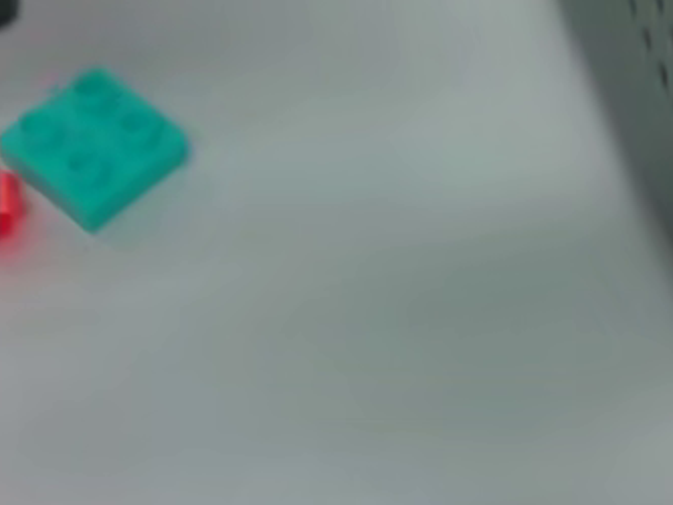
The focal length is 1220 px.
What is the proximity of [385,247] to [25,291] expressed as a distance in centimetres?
8.0

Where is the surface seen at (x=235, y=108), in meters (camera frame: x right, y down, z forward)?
(-0.024, -0.035, 0.298)

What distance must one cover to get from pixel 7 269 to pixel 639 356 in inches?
5.44

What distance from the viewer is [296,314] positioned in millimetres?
263

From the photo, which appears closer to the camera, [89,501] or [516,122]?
[89,501]

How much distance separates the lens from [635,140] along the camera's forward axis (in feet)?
0.884

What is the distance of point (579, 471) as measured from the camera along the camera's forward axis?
24.2cm

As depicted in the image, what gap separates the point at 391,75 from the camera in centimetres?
30.4

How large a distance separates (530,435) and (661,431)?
0.087 ft

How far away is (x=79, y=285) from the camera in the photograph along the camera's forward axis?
0.880 ft

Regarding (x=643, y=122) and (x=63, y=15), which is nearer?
(x=643, y=122)

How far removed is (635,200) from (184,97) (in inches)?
4.31

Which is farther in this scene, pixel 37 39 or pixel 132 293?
pixel 37 39

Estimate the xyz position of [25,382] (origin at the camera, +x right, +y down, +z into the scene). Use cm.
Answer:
(-6.5, 2.7, 25.4)

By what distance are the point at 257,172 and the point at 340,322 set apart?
4.6 centimetres

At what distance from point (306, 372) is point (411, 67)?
90 mm

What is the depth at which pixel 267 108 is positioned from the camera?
0.298m

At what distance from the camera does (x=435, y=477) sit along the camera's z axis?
9.48 inches

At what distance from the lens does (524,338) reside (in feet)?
0.852

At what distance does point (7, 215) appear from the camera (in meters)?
0.274

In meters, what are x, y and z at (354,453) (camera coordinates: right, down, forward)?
(0.004, 0.040, 0.244)
